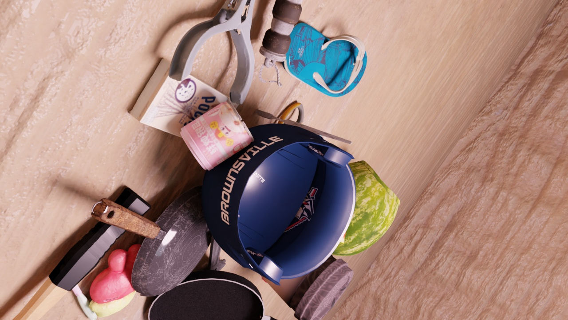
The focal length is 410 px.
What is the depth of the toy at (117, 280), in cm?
63.5
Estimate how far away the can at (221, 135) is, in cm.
53.9
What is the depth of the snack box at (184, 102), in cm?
55.4
